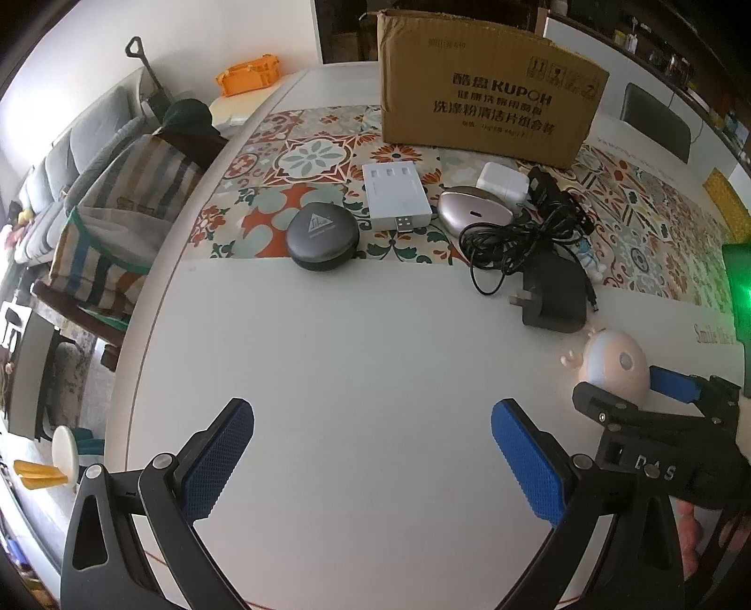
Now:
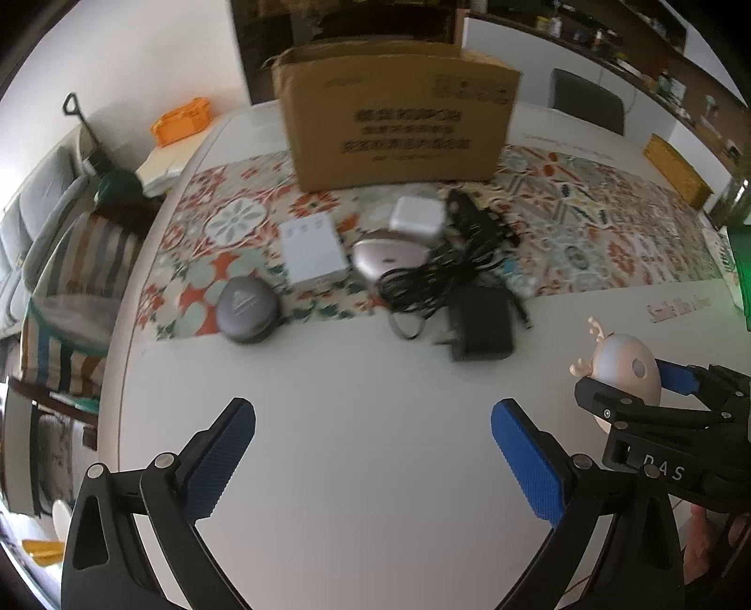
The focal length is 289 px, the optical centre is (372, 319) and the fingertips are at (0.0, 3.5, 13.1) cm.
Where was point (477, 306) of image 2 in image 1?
[556, 274]
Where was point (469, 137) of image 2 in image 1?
[554, 123]
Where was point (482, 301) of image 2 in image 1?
[562, 270]
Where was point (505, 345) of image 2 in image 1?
[580, 317]
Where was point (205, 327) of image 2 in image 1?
[269, 249]
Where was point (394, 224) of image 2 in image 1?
[482, 183]
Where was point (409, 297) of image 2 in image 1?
[490, 253]
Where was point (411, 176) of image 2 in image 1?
[494, 148]
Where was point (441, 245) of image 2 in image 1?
[521, 214]
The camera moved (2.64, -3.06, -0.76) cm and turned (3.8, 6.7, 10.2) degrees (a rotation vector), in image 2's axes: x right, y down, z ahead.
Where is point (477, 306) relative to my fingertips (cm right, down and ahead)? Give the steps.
In image 1: (556, 274)
Lens distortion: too large to triangulate
Depth by eye ≈ 18.9 cm
Right of the camera ≈ 7.2 cm
Down from the camera ≈ -0.9 cm
Offset = (right, down, depth) - fingertips = (7.2, -0.9, 18.9) - (0.0, 3.5, 13.1) = (7.2, -4.4, 5.8) cm
Is that point where the fingertips would close? no
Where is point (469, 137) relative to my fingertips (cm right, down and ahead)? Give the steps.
In image 1: (554, 123)
Lens distortion: too large to triangulate
Depth by eye ≈ 24.2 cm
Right of the camera ≈ 9.9 cm
Down from the camera ≈ -18.6 cm
Offset = (right, down, depth) - fingertips = (9.9, -18.6, 24.2) - (0.0, 3.5, 13.1) = (9.9, -22.1, 11.1) cm
Is that point where the fingertips would close? no
